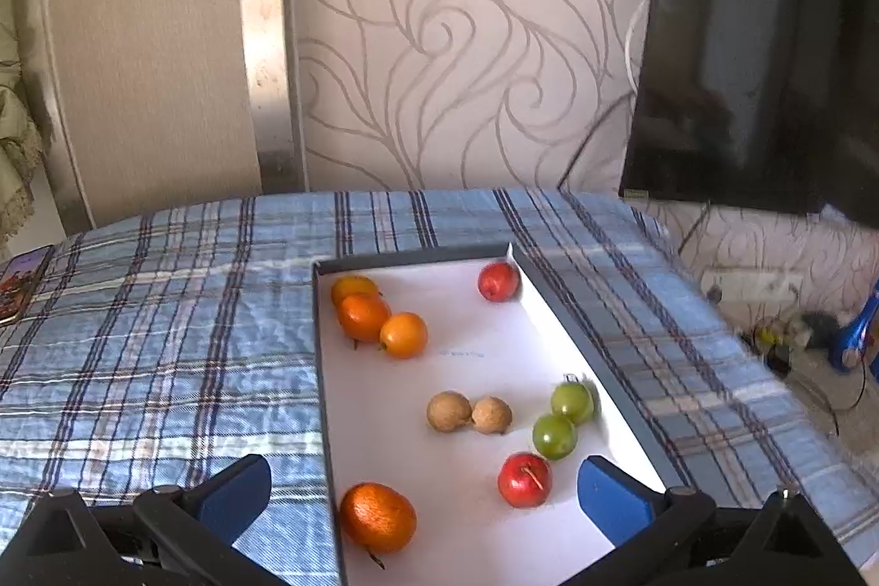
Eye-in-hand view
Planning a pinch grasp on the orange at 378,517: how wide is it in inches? About 1.5 in.
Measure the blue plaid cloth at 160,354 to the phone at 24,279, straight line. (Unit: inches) About 11.9 in.
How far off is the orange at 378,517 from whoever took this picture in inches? About 8.3 in.
